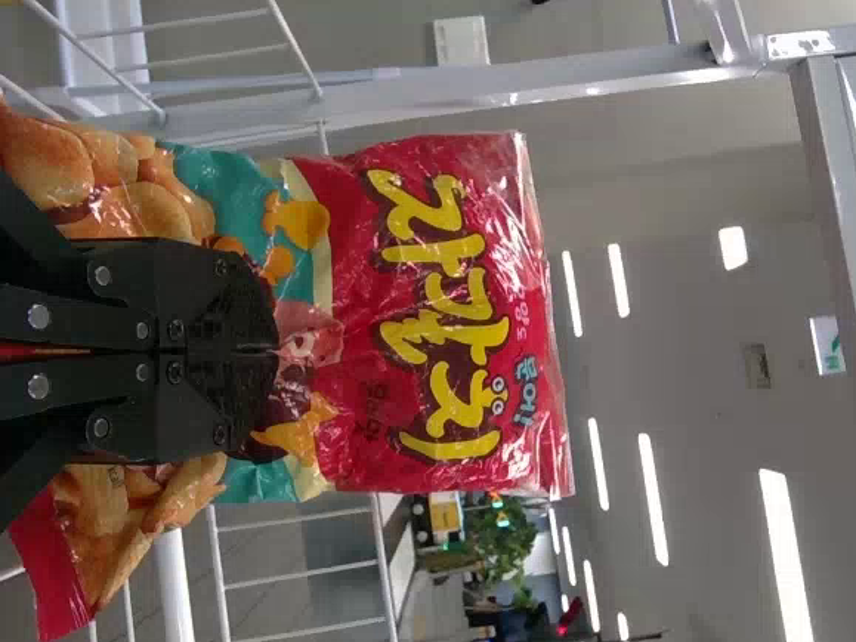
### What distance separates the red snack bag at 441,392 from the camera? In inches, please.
About 8.6 inches.

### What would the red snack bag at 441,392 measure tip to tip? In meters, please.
About 0.146 meters.

